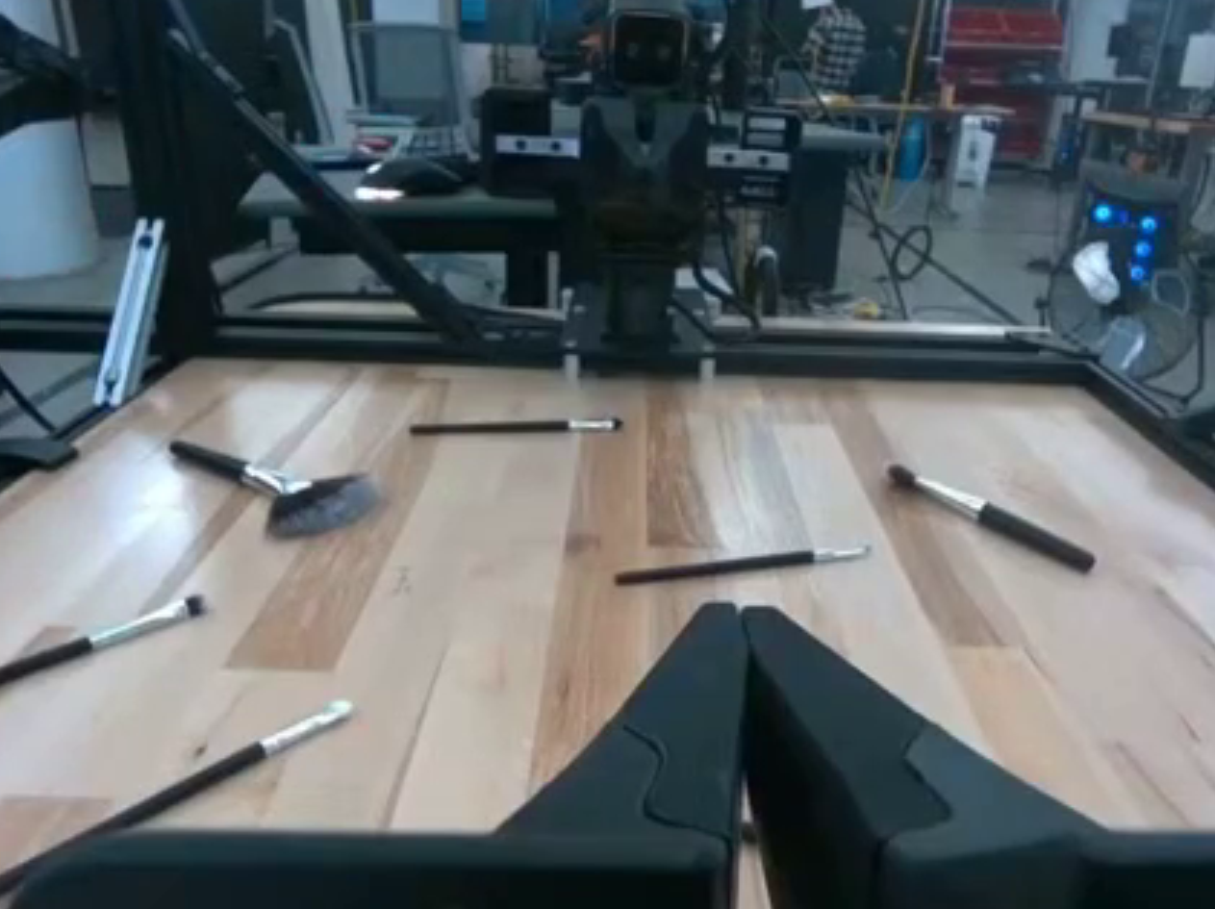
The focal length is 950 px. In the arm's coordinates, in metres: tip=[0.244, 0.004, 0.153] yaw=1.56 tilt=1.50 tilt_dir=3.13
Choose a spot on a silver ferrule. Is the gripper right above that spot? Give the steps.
Silver ferrule: at (336, 714)
Going straight down, the gripper lands: below the picture
Error right in the picture ≈ -0.119 m
Error up in the picture ≈ 0.203 m
Picture right, in the arm's axes = (cos(yaw), sin(yaw)) = (cos(1.56), sin(1.56)) = (0.011, 1.000)
Picture up, in the arm's axes = (-sin(yaw), cos(yaw)) = (-1.000, 0.011)
Move = error right × picture right + error up × picture up = -0.119 × (0.011, 1.000) + 0.203 × (-1.000, 0.011) = (-0.204, -0.117) m
Target = tip + move = (0.244, 0.004) + (-0.204, -0.117) = (0.040, -0.113) m
Length of the move = √((-0.204)² + (-0.117)²) = 0.235 m
Lined up (within 0.02 m)? 0.235 ≥ 0.02, so no
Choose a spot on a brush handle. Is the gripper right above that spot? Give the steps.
Brush handle: at (252, 754)
Going straight down, the gripper lands: below the picture
Error right in the picture ≈ -0.142 m
Error up in the picture ≈ 0.176 m
Picture right, in the arm's axes = (cos(yaw), sin(yaw)) = (cos(1.56), sin(1.56)) = (0.011, 1.000)
Picture up, in the arm's axes = (-sin(yaw), cos(yaw)) = (-1.000, 0.011)
Move = error right × picture right + error up × picture up = -0.142 × (0.011, 1.000) + 0.176 × (-1.000, 0.011) = (-0.178, -0.140) m
Target = tip + move = (0.244, 0.004) + (-0.178, -0.140) = (0.066, -0.136) m
Length of the move = √((-0.178)² + (-0.140)²) = 0.226 m
Lined up (within 0.02 m)? 0.226 ≥ 0.02, so no
